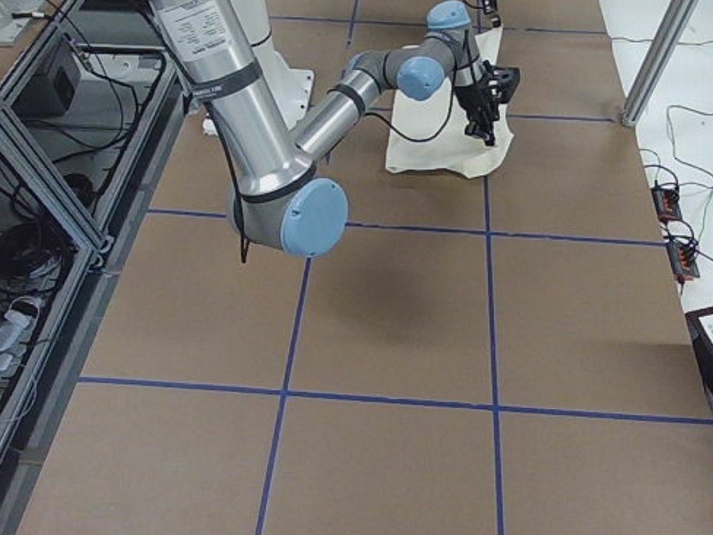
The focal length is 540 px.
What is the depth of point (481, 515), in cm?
90.5
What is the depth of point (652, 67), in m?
1.283
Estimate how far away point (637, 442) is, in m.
0.973
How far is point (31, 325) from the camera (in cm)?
187.2
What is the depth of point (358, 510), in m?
0.909
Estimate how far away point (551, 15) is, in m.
1.746
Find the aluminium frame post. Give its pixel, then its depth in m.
(683, 19), 1.164 m
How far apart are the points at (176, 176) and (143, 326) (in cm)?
41.0
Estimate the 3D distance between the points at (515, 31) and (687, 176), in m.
0.674
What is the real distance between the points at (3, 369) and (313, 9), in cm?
157.3
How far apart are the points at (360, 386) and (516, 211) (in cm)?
55.7
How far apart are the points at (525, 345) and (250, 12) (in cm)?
93.4
